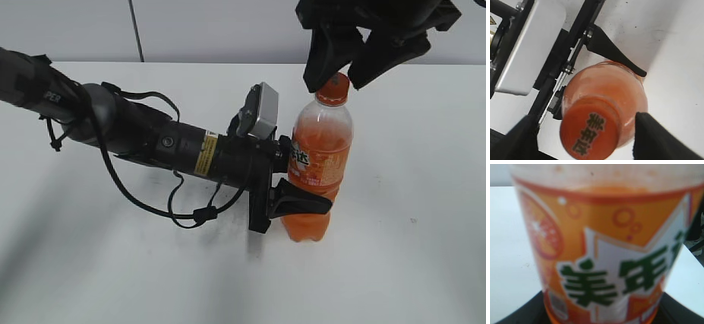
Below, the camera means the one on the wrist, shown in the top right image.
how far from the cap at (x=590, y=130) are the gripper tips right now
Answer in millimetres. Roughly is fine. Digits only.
10
